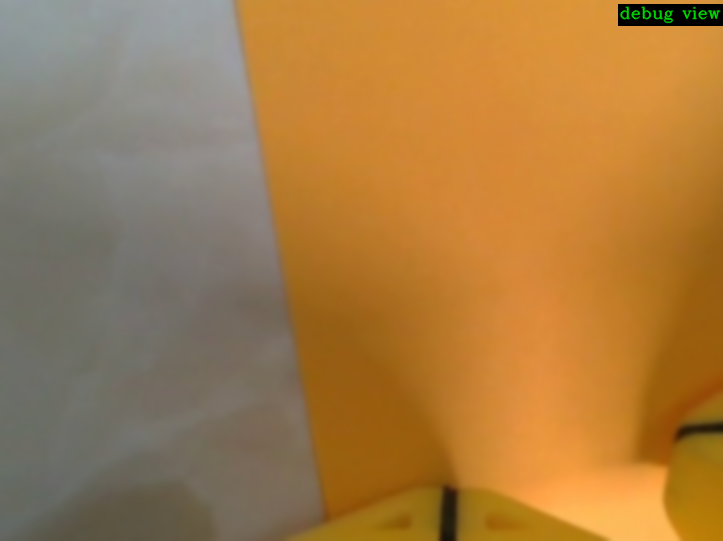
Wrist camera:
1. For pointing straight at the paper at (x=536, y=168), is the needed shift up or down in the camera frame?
up
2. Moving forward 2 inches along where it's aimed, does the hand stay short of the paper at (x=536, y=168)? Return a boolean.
false
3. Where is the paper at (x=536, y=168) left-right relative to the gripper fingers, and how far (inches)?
0.5 inches right
